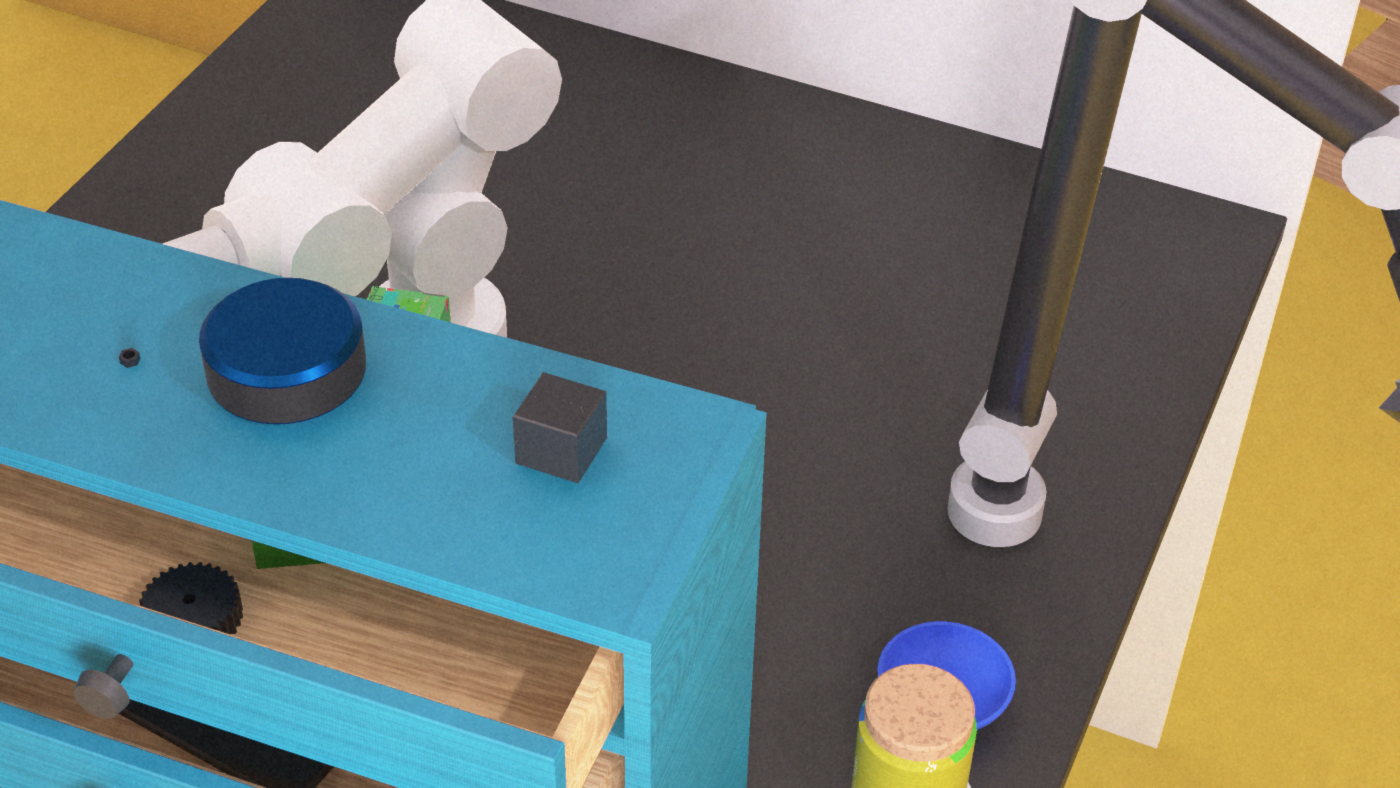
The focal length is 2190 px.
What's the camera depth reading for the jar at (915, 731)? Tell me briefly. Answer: Close to 1.39 m.
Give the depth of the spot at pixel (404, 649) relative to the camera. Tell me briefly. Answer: It's roughly 1.14 m from the lens.
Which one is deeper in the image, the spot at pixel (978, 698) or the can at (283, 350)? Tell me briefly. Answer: Farther: the spot at pixel (978, 698)
